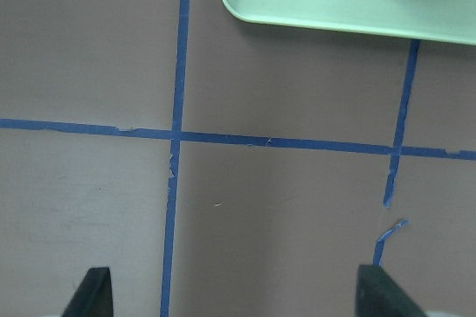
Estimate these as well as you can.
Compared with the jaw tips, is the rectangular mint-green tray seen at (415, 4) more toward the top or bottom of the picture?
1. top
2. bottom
1
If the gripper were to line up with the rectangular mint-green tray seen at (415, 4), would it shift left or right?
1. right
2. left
1
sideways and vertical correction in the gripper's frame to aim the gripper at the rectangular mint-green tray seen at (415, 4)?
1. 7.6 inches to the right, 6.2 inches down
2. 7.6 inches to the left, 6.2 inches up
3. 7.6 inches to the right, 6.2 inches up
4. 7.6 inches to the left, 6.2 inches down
3
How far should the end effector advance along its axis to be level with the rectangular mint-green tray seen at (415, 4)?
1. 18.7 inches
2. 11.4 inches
2
